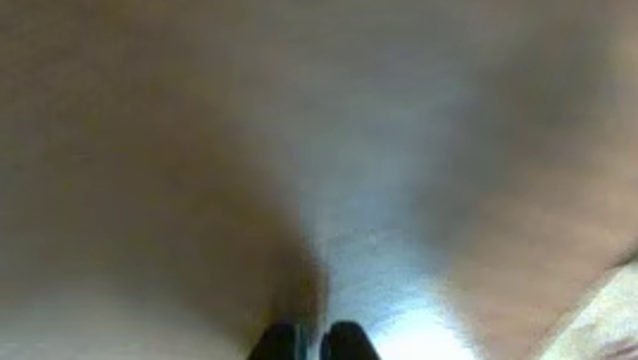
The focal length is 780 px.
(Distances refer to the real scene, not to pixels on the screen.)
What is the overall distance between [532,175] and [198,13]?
45 millimetres

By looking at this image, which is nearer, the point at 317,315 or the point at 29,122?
the point at 29,122

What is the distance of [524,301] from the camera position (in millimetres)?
105

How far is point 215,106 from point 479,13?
0.026 meters

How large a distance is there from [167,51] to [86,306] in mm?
32

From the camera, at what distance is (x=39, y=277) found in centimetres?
7.9

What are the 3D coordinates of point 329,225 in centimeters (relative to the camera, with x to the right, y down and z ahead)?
(0.1, 0.5, 8.3)

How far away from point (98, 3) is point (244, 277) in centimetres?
3.5

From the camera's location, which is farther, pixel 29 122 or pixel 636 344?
pixel 636 344

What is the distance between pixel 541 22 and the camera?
76 mm

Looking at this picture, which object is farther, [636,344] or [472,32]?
[636,344]

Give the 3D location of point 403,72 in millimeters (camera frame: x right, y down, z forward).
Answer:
(8, -10, 73)

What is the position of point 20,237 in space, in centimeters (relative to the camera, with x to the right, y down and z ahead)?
(-2.9, 0.5, 7.5)

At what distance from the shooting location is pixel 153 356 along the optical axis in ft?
0.297

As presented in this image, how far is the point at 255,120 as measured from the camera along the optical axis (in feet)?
0.234

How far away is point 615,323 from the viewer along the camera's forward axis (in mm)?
114

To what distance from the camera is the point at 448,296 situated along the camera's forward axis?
0.098 metres

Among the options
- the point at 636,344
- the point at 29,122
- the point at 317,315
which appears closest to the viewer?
the point at 29,122

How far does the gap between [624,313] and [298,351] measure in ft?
0.168

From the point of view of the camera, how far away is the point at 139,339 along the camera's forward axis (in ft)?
0.289

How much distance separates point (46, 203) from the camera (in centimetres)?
7.4

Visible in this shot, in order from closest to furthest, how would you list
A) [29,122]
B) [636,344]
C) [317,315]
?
[29,122], [317,315], [636,344]
